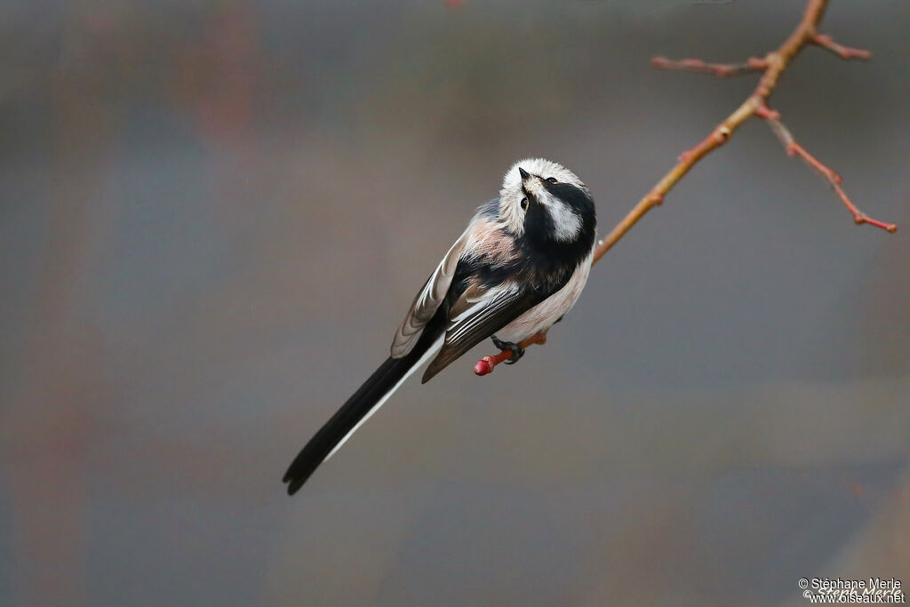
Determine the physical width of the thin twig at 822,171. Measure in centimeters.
0.3 cm.
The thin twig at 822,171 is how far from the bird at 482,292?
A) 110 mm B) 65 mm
A) 110 mm
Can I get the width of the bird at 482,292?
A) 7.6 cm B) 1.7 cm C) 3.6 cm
C) 3.6 cm
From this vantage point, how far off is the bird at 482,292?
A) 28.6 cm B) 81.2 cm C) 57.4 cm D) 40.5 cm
D) 40.5 cm
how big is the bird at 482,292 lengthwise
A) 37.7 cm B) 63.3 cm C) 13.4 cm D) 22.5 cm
C) 13.4 cm
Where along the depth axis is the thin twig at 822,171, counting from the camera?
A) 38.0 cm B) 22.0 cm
A) 38.0 cm
